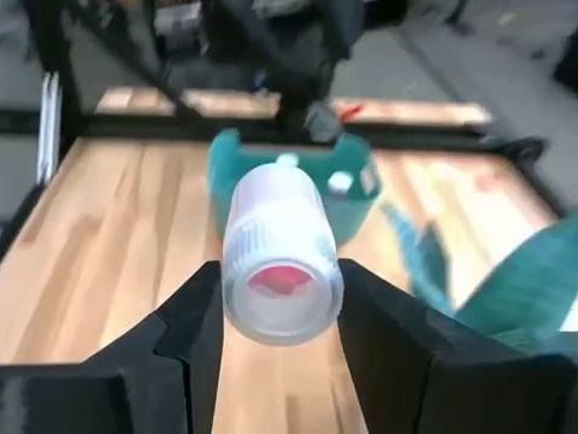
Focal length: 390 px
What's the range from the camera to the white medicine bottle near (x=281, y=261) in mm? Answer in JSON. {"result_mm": 91}
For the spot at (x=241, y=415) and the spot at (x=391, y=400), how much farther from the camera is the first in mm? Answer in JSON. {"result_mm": 261}
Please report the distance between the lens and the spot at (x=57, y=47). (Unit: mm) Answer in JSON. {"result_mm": 516}
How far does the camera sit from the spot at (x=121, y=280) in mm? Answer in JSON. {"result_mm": 422}
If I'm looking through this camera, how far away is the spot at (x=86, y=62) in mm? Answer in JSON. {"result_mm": 559}
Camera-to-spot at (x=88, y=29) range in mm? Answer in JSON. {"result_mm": 518}
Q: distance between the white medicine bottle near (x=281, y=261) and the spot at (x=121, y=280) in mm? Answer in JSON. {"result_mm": 384}
